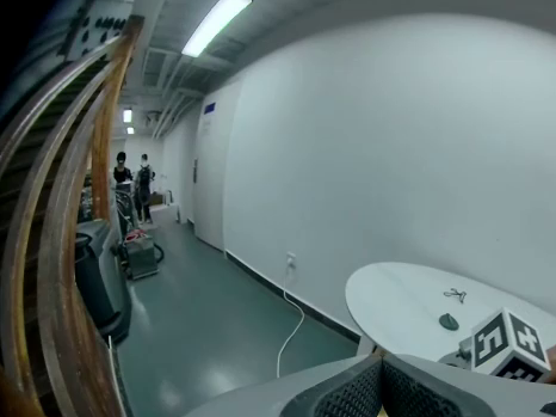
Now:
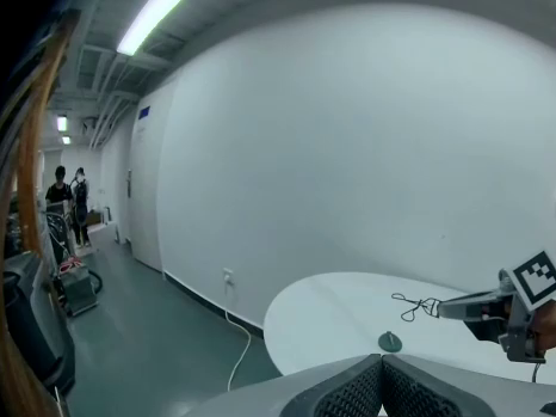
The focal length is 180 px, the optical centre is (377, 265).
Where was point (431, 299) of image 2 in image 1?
[479, 294]
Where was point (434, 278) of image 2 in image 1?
[486, 279]
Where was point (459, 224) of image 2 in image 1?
[514, 228]
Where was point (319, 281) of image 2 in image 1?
[384, 268]
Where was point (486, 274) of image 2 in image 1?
[535, 279]
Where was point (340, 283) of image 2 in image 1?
[403, 272]
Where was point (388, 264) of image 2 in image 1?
[444, 261]
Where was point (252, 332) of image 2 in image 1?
[306, 312]
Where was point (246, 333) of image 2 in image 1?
[300, 313]
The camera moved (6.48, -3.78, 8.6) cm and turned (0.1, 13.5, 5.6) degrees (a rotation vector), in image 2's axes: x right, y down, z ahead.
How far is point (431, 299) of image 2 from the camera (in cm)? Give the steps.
Same point in image 1: (479, 294)
Lens distortion: too large to triangulate
Depth ≈ 67.4 cm
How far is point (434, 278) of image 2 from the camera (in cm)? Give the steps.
Same point in image 1: (486, 279)
Lens distortion: too large to triangulate
Depth ≈ 81.5 cm
